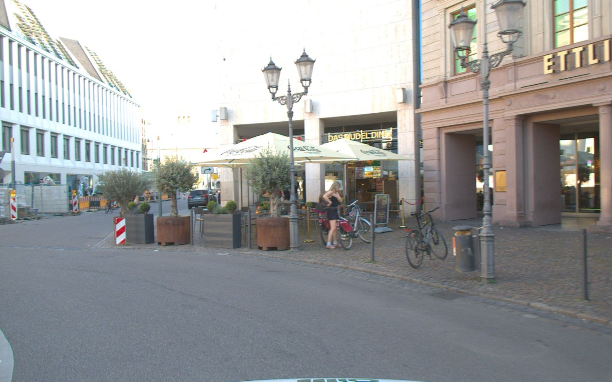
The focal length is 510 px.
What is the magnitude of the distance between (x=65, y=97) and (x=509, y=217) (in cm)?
4563

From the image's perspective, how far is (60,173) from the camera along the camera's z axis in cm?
4736

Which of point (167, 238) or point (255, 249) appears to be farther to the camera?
point (167, 238)

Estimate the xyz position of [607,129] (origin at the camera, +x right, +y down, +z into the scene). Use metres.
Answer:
(7.79, -1.48, 13.53)

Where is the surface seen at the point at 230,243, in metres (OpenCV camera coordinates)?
(-2.08, 1.38, 13.38)

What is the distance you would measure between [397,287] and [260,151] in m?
6.81

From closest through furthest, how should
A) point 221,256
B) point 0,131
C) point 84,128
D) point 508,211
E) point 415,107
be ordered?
point 221,256 → point 508,211 → point 415,107 → point 0,131 → point 84,128

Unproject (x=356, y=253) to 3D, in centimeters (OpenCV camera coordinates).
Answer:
(101, 139, 1147)

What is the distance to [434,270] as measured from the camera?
947 centimetres

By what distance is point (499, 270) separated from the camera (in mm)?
9146

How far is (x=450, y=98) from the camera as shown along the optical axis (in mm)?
18326

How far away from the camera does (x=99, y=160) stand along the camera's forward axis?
58.2 m

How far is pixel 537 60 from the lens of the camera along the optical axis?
15.3 m

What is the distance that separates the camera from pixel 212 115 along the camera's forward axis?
24.9 metres

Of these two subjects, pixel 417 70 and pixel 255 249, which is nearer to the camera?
pixel 255 249

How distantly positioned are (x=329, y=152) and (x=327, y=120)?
824cm

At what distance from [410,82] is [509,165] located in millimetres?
5840

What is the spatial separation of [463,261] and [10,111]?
40.3 metres

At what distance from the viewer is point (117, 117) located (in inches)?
2513

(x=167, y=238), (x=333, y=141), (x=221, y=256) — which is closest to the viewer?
(x=221, y=256)

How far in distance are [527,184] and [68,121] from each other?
45.7 meters

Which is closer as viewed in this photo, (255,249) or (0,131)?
(255,249)

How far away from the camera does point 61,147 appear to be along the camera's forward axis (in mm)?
47999
